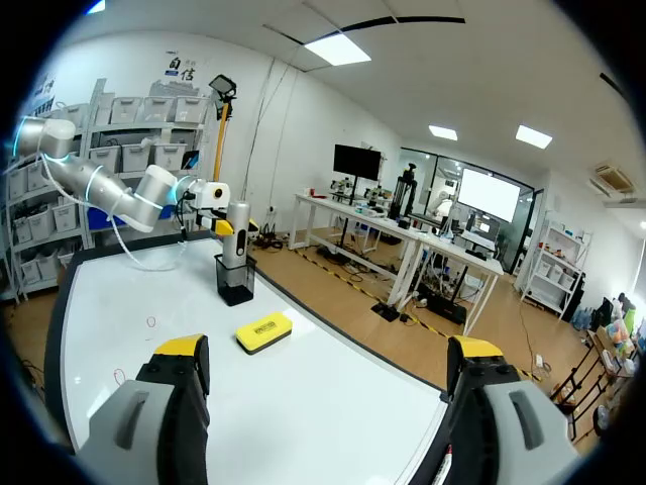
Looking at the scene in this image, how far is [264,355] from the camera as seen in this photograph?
33.1 centimetres

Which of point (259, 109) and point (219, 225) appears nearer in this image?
point (219, 225)

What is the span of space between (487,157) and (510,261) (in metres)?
2.736

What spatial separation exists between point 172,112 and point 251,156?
137.1cm

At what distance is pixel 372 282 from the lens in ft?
7.882

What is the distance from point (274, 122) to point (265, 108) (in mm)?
246

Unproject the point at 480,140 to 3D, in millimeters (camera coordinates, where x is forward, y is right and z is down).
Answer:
(3214, 3225, -2247)

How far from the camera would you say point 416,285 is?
217.6 centimetres

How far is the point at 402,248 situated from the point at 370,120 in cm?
281.4

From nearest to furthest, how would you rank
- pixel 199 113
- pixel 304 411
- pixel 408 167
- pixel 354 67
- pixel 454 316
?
1. pixel 304 411
2. pixel 199 113
3. pixel 454 316
4. pixel 354 67
5. pixel 408 167

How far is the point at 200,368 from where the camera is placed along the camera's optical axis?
66 mm

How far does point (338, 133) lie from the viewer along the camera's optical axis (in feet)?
11.357

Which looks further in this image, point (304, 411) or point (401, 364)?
point (401, 364)

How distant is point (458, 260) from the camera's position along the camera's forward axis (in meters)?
1.427

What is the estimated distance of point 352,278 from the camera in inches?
94.87

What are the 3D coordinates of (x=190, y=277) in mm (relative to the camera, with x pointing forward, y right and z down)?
(484, -372, 81)

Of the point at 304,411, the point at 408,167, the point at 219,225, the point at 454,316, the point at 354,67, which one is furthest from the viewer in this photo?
the point at 408,167

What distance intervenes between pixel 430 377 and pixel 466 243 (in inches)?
48.91

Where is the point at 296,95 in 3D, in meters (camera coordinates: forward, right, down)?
(2.544, -0.474, -2.246)

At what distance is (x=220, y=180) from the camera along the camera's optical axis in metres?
2.270

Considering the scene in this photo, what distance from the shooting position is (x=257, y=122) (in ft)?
7.651

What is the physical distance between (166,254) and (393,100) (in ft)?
12.881
